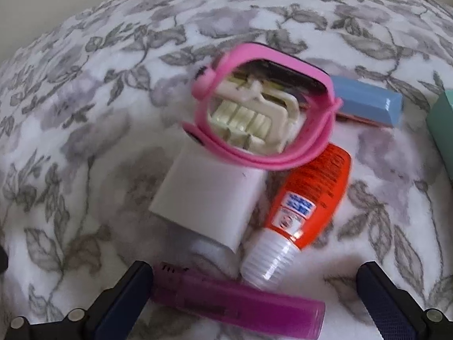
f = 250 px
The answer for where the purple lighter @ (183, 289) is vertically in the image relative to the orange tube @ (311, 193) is down.
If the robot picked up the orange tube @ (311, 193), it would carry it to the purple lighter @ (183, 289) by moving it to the left in the frame.
